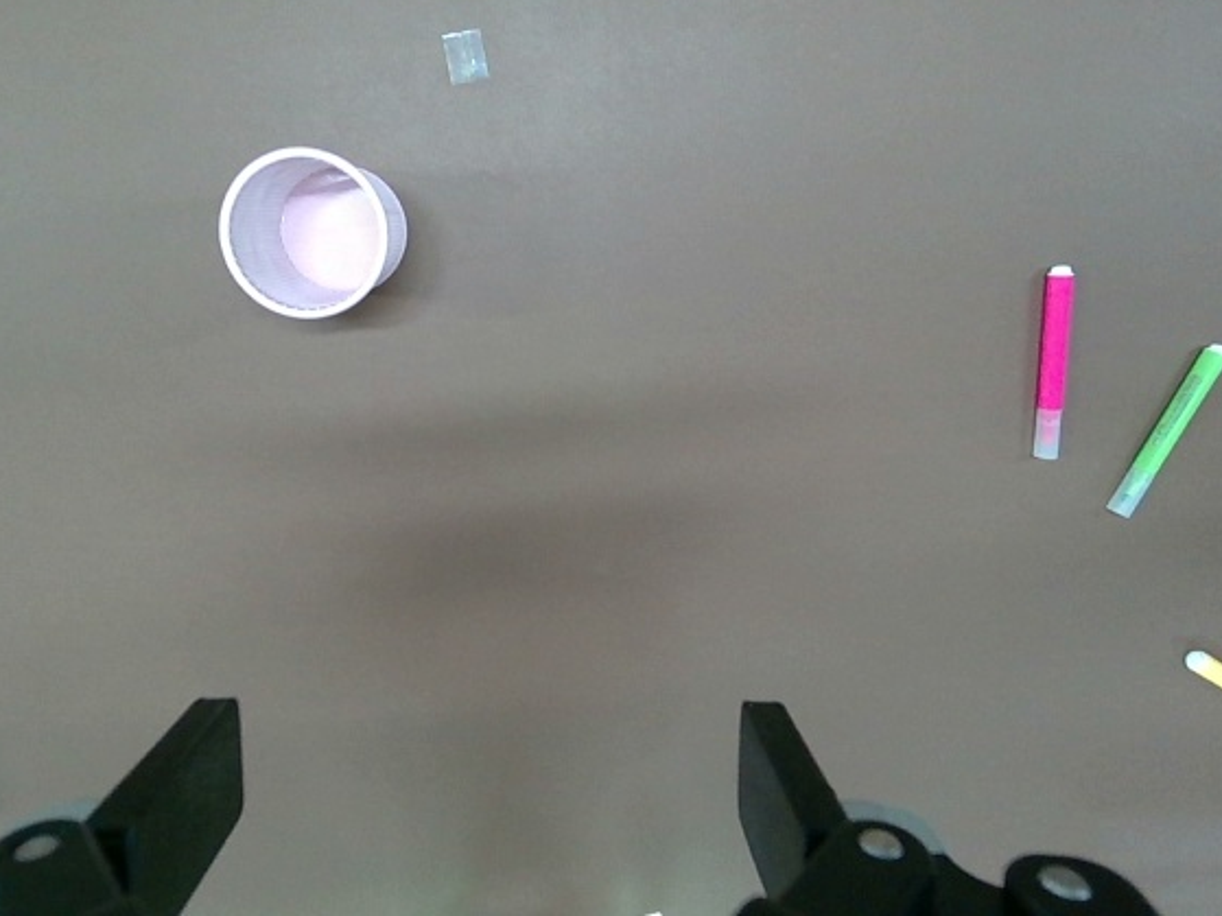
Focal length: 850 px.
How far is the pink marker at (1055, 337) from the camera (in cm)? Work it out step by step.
True size ≈ 13.4 cm
Edges: (1045, 460), (1061, 266)
Size in pixels = √((1061 - 1045)² + (460 - 266)²) = 195 px
Distance from the camera = focal length × true size / size in pixels = 850 × 13.4 / 195 = 58.4 cm
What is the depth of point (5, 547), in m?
0.586
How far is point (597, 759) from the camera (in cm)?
63.0
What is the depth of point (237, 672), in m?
0.609
